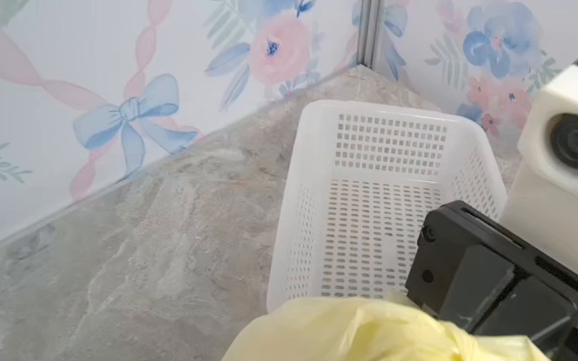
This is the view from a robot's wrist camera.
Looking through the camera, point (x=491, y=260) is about 0.155m away.
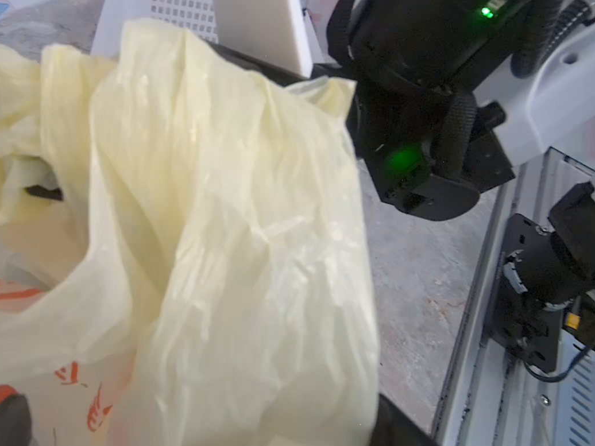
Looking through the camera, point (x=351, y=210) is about 0.092m away.
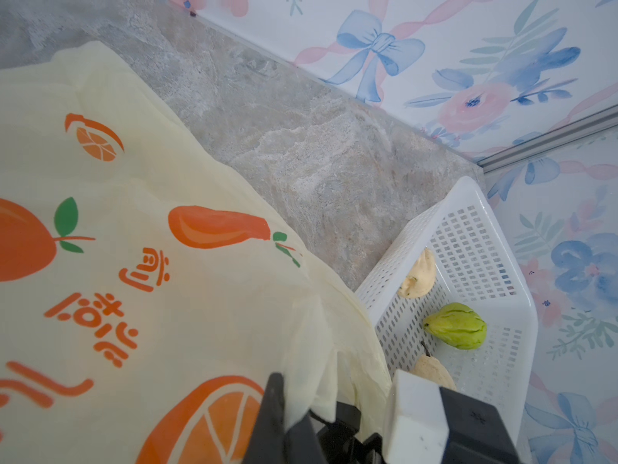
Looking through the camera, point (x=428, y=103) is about 0.511m away.
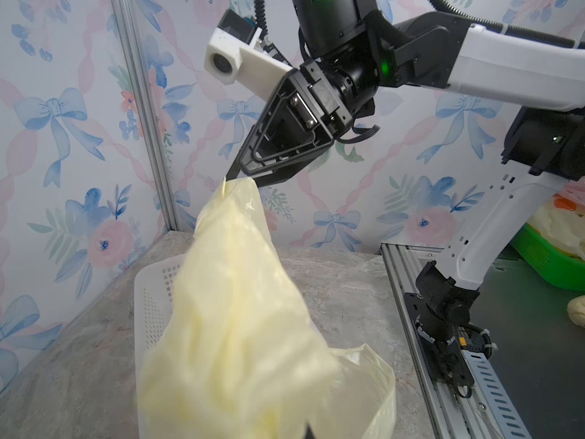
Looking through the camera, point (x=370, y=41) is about 0.247m away.
